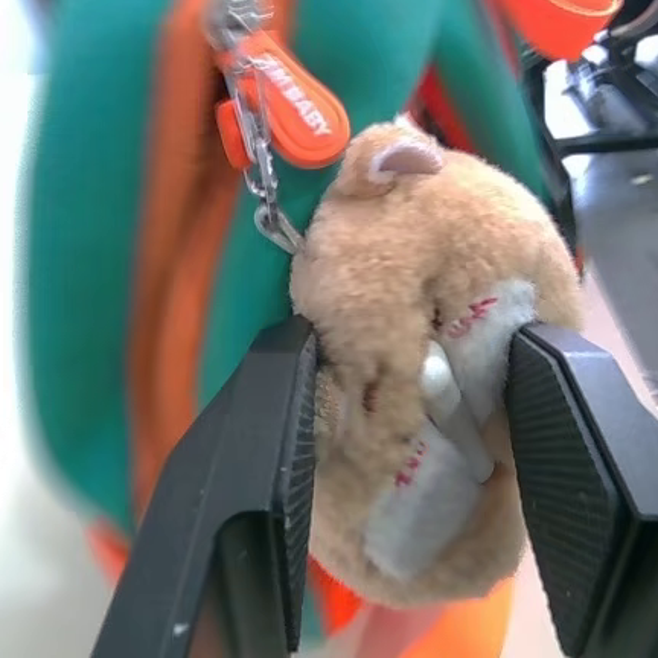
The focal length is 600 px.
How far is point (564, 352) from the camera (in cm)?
7.8
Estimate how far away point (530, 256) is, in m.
0.094
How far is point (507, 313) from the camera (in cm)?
9.2
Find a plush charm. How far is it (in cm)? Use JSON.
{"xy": [431, 255], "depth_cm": 9.2}
